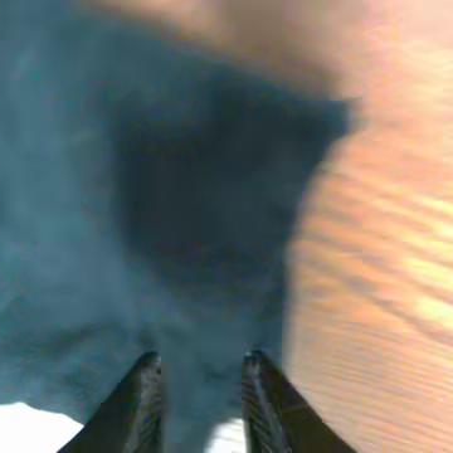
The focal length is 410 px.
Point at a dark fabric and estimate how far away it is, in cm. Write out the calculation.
Position in the image: (93, 256)
Opposite edges: (40, 408), (170, 44)
Span in the image = √((170 - 40)² + (408 - 44)²) = 387 px
True span ≈ 17.7 cm
Depth = focal length · true span / span in the image = 410 · 17.7 / 387 = 18.8 cm
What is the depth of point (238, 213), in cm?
18.9
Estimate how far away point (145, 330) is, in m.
0.184
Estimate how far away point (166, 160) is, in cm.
18.2
